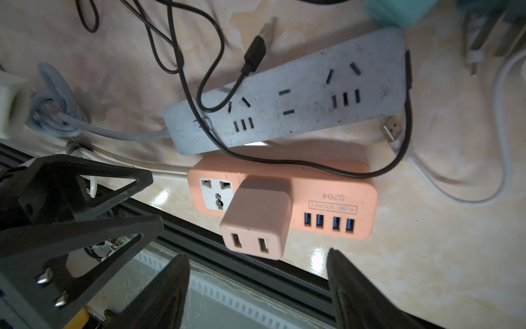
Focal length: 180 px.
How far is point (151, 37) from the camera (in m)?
0.166
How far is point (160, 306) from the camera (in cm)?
6.5
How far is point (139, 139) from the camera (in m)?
0.189
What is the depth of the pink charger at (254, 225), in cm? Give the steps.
Real size ~ 5.3 cm
Edge pixels: (249, 254), (264, 177)
Size in the image = sqrt((264 - 249)**2 + (254 - 177)**2) = 78 px
Depth = focal length * real size / size in the image = 180 * 5.3 / 78 = 12.2 cm
